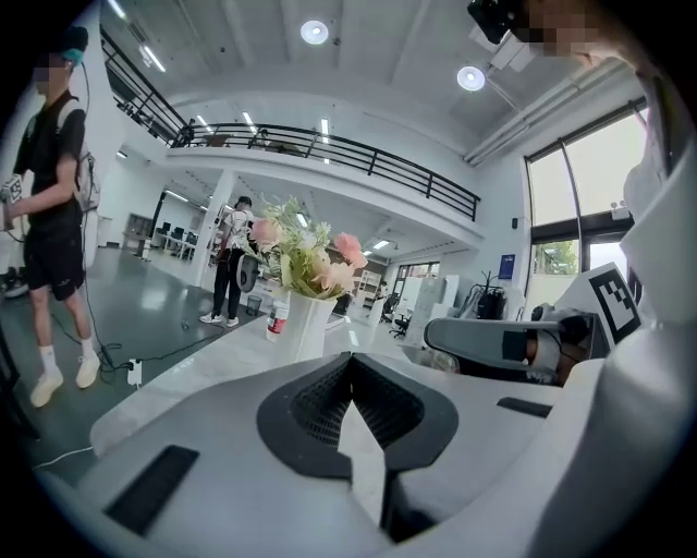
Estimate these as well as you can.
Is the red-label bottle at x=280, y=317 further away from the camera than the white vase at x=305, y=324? Yes.
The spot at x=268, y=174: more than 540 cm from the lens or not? No.
